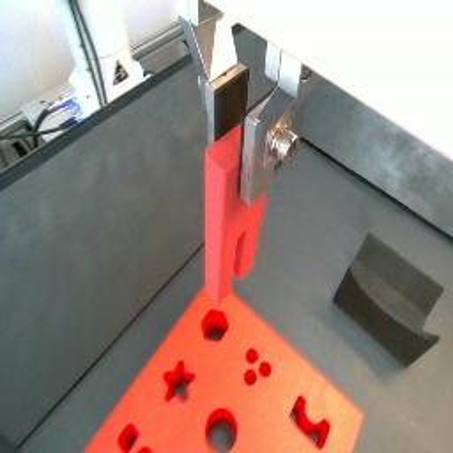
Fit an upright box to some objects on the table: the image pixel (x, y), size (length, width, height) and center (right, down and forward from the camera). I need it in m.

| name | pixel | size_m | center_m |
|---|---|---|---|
| black curved block | [381, 291] | [0.119, 0.110, 0.065] | [0.245, 0.073, 0.417] |

